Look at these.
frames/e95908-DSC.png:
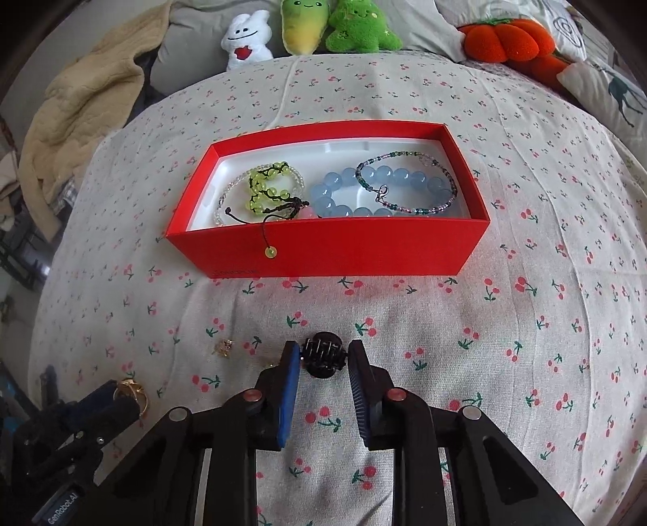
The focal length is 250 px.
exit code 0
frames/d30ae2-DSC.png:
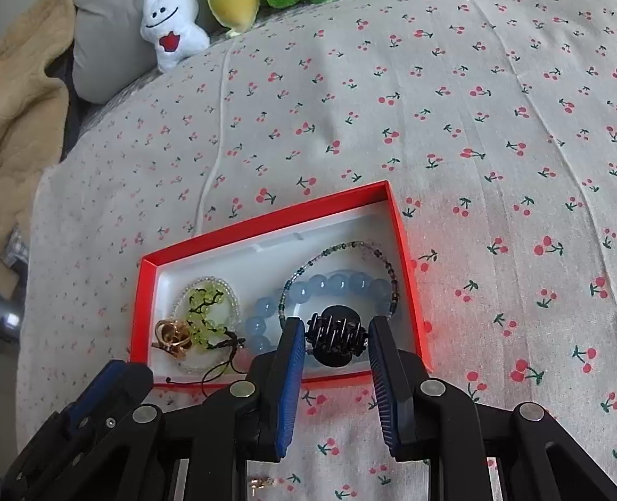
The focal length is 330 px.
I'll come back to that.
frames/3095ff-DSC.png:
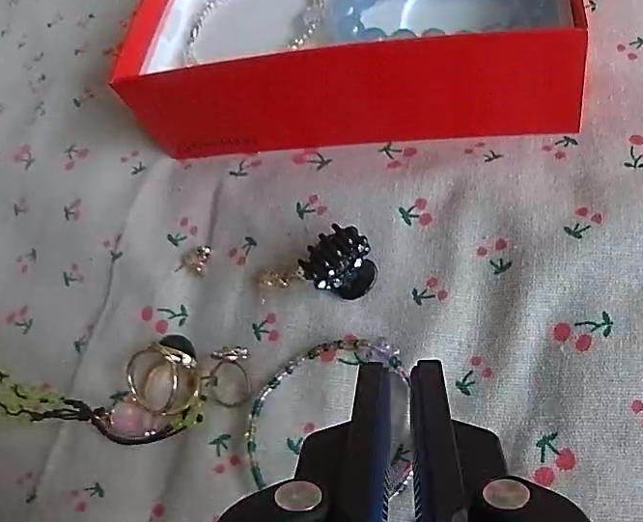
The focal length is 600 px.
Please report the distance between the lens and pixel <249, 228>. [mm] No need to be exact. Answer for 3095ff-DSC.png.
I'd say 230 mm.

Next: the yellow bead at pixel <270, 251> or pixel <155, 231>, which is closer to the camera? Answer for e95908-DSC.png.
It's the yellow bead at pixel <270, 251>.

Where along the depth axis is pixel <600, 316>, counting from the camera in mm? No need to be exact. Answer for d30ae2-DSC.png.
123 mm, roughly.

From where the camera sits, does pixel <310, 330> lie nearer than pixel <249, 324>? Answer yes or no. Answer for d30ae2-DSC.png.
Yes.

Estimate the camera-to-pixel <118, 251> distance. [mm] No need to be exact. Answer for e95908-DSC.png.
It's about 193 mm away.

